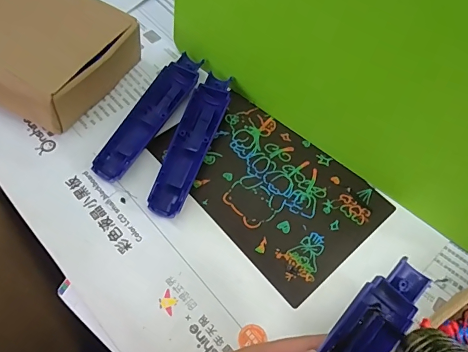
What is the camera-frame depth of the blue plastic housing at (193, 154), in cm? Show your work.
Edges: (220, 79), (158, 215)
Physical size across the view ≈ 14.8 cm
Size in the image = √((220 - 158)² + (215 - 79)²) = 149 px
Focal length ≈ 400 px
Distance = focal length · physical size / size in the image = 400 · 14.8 / 149 = 39.7 cm
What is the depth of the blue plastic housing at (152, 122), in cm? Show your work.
Edges: (192, 60), (99, 176)
Physical size across the view ≈ 15.4 cm
Size in the image = √((192 - 99)² + (176 - 60)²) = 149 px
Distance = focal length · physical size / size in the image = 400 · 15.4 / 149 = 41.3 cm
